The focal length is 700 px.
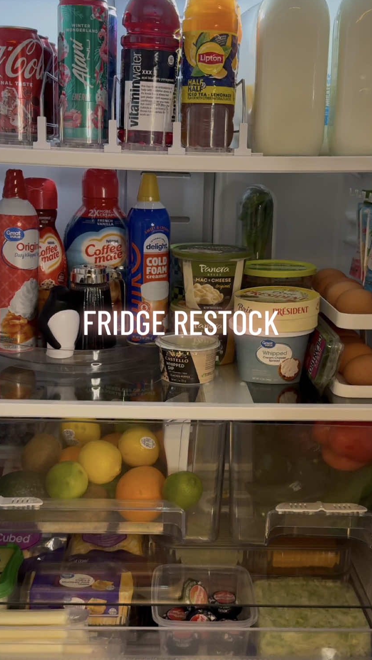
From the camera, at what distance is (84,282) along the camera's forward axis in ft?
3.96

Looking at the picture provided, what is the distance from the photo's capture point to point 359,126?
106cm

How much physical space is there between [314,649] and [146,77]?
90cm

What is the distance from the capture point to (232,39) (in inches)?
41.3

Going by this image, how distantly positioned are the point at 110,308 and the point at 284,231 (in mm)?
511

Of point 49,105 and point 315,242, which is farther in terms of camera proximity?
point 315,242

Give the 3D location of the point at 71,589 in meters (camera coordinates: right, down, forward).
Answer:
(-0.18, 0.41, 1.12)

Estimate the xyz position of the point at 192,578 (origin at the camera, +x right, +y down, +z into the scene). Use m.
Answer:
(0.01, 0.41, 1.16)

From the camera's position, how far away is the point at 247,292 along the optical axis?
1.21 meters

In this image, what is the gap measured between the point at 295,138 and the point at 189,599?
0.74 metres

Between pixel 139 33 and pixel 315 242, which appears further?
pixel 315 242

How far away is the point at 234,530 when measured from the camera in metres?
1.19

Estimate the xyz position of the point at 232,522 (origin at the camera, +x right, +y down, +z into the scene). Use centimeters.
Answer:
(8, 33, 120)

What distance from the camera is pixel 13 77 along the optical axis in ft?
3.41

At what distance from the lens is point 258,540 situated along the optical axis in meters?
1.18

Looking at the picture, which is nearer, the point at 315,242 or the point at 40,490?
the point at 40,490

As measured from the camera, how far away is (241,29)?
124 centimetres

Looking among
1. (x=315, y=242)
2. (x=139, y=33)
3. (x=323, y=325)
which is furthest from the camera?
(x=315, y=242)

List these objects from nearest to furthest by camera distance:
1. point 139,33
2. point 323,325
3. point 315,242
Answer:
point 139,33, point 323,325, point 315,242

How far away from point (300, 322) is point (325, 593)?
444 mm

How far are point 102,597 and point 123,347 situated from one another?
0.42m

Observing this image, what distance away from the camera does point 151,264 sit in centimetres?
122

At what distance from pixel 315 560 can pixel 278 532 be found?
0.31 ft
